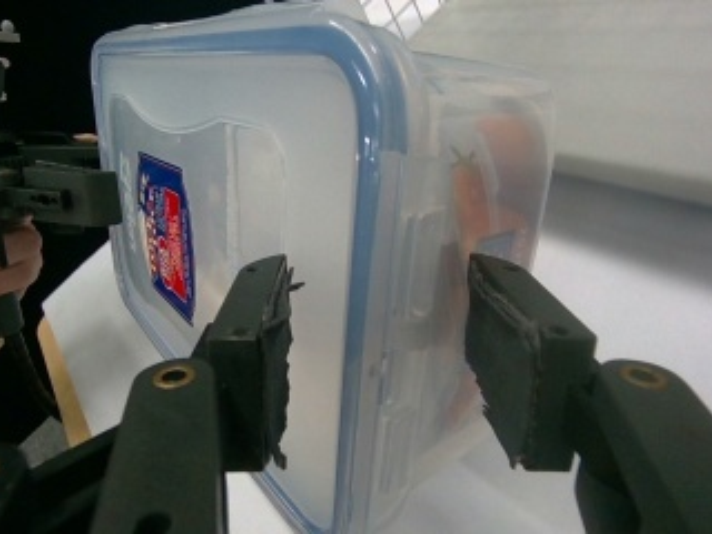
farther of pixel 628,250 and pixel 426,348	pixel 628,250
farther of pixel 608,38 and pixel 341,114	pixel 608,38
farther of pixel 350,394 and pixel 263,147	pixel 263,147
3D dist pixel 608,38 to pixel 426,348	0.29 m
pixel 379,92 depth (from camera)	0.08 m
Euclidean pixel 350,394–pixel 628,250	0.18 m
